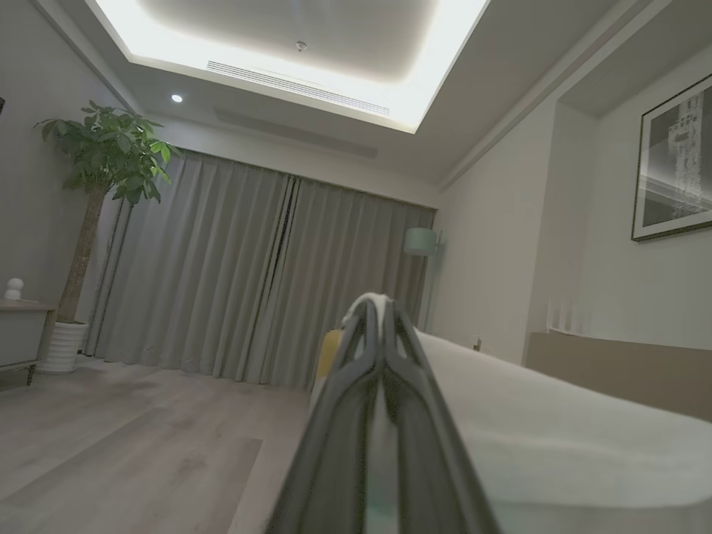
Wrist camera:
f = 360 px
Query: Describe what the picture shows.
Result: A low view past a gripper into a dimly lit room with long grey curtains, a tall potted plant, a floor lamp, a framed picture and something draped in white cloth.
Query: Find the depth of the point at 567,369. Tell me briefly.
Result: Depth: 1.41 m.
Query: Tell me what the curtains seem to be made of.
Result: Grey fabric
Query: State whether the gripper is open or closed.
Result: The gripper looks closed, with its finger tips together.
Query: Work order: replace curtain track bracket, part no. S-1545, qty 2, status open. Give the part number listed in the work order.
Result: S-1545
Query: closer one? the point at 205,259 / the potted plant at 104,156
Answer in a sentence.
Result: The potted plant at 104,156 is nearer the lens.
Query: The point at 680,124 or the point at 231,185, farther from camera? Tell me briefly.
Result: The point at 231,185, by depth.
